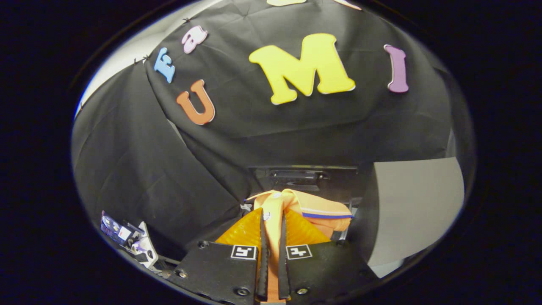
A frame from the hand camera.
The camera's distance to the spot at pixel (316,116) comes out to 22.2 inches.
Straight-line distance, the spot at pixel (294,128) to the spot at pixel (356,135): 12.6 inches.
The camera is separated from the spot at pixel (356,135) by 22.9 inches.
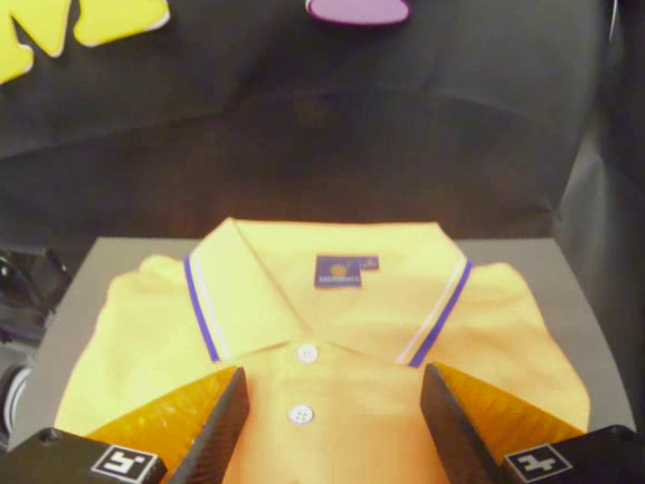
The camera's distance to the grey worktop located at (576,294) comes out to 7.2 inches.
Straight-line distance, the spot at pixel (188,395) to the grey bench located at (576,350): 7.6 inches.
The camera is separated from the spot at pixel (205,226) by 27.1 inches.
